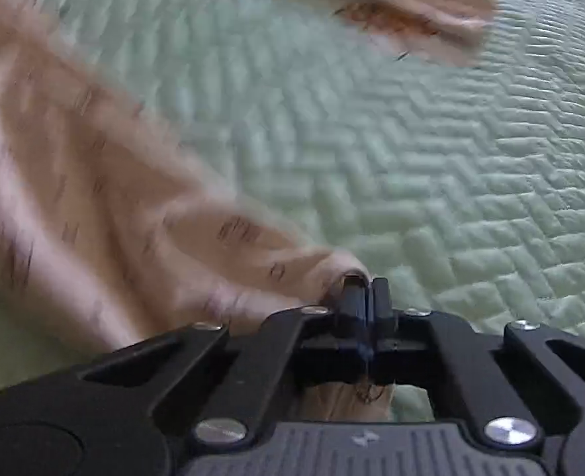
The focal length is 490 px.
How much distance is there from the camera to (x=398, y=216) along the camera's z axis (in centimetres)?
21.4

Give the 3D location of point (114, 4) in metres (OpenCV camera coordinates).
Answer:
(-0.126, -0.151, 0.291)

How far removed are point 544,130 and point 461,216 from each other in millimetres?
117

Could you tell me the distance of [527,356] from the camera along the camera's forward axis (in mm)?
74

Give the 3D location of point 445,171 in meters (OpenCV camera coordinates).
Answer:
(0.075, -0.032, 0.234)

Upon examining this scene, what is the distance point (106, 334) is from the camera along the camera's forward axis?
13.1 centimetres

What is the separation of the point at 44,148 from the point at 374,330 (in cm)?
14.8

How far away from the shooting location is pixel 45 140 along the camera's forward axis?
0.179 meters

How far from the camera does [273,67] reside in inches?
10.16

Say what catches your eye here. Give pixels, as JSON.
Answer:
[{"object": "pink fabric", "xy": [327, 268]}]

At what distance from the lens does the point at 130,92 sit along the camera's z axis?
217mm

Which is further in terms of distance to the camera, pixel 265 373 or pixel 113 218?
pixel 113 218

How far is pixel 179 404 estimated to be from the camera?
0.234 feet

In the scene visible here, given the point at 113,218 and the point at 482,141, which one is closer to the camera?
the point at 113,218

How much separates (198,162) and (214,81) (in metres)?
0.080

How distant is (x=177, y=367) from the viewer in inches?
2.93

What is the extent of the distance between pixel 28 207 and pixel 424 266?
156 millimetres

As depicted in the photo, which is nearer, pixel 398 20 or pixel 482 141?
pixel 482 141
